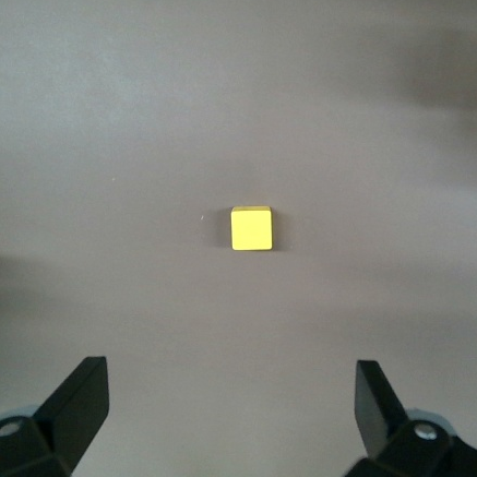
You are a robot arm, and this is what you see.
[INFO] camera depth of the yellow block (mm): 528
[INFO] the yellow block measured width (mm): 49
